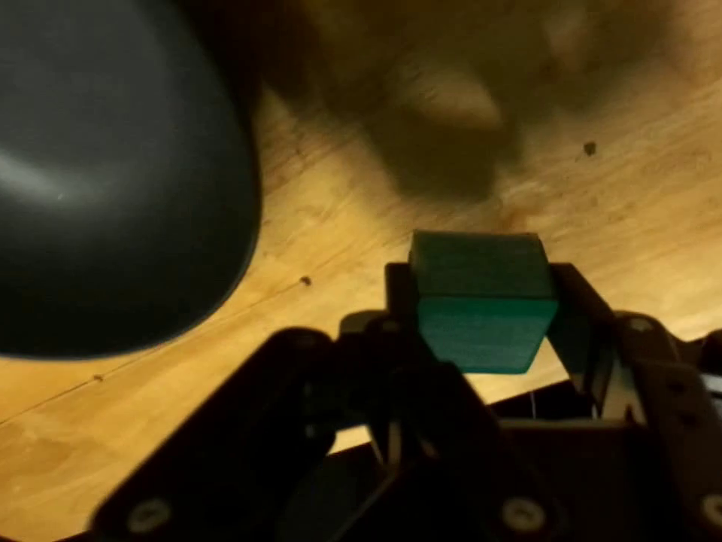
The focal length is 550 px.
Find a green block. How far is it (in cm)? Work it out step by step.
Pixel: (486, 323)
Endpoints: (416, 301), (558, 305)
Size in the image = sqrt((558 - 416)**2 + (305 - 301)**2) = 142 px
True size ~ 3.9 cm
Distance from the camera = focal length * true size / size in the image = 550 * 3.9 / 142 = 15.1 cm
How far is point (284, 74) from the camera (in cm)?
18.8
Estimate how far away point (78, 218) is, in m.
0.22
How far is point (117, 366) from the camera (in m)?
0.31
